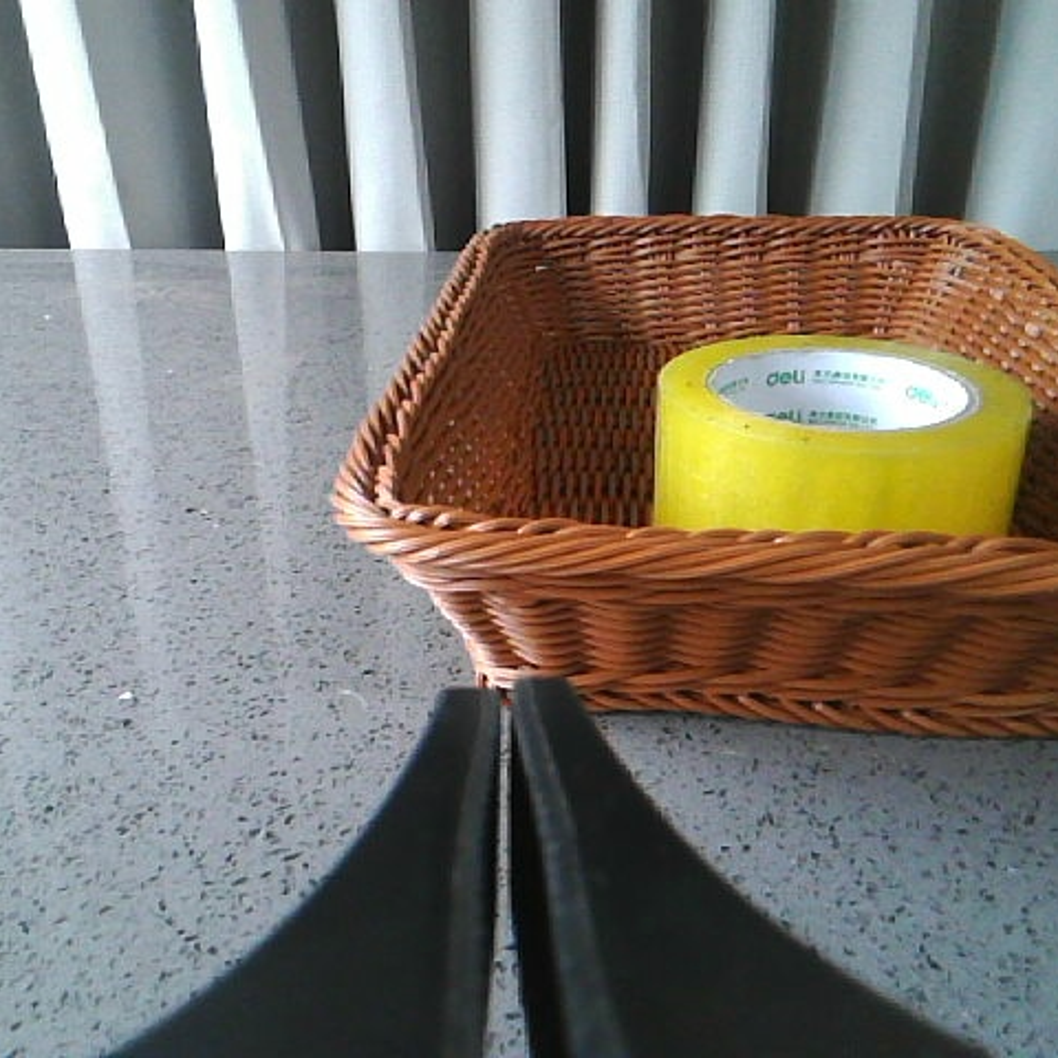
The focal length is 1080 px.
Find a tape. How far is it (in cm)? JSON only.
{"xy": [785, 430], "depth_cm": 30.7}
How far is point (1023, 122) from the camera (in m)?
0.687
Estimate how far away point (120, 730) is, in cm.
29.4
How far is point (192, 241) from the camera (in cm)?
78.9
